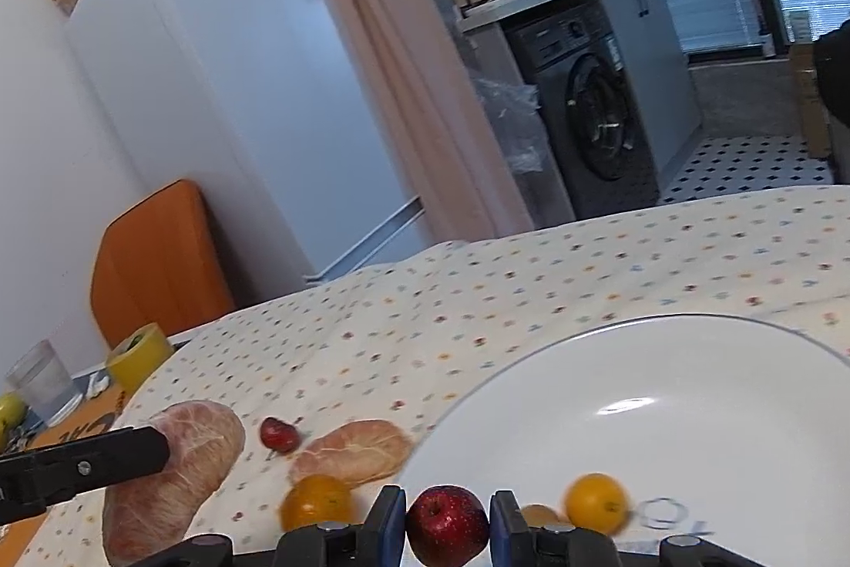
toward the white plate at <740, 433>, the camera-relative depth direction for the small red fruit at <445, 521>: farther
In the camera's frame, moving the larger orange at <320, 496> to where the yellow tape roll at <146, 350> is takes 27.2 centimeters left, 8.0 centimeters up and 29.7 centimeters forward.
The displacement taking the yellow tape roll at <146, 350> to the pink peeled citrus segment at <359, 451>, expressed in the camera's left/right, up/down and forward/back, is 28.5 centimeters right, 6.3 centimeters down and 25.8 centimeters back.
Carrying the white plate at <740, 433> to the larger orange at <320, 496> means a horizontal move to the left in the frame.
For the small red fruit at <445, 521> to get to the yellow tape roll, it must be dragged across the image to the left.
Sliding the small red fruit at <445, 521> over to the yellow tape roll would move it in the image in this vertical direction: up.
